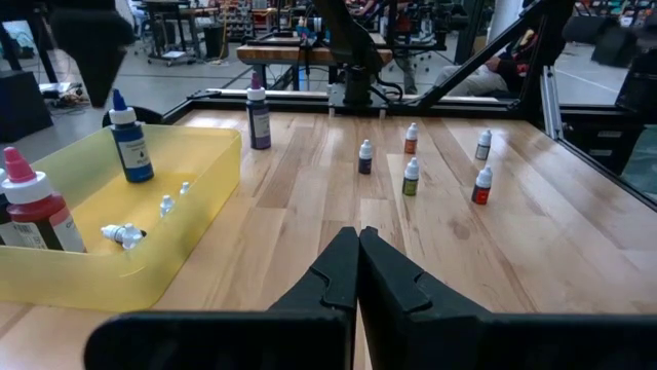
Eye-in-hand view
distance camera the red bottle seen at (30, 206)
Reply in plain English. About 260 millimeters.
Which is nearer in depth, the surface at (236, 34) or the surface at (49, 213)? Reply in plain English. The surface at (49, 213) is nearer the lens.
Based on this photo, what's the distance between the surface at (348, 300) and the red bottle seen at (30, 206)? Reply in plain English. Best guess: 312 millimeters.
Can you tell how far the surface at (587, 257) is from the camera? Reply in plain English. The camera is 331 millimeters from the surface at (587, 257).
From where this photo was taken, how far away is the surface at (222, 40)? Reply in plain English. Estimated at 4717 millimeters.
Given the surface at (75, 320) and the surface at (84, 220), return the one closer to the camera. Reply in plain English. I'd say the surface at (75, 320).
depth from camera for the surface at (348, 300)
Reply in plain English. About 62 millimeters.
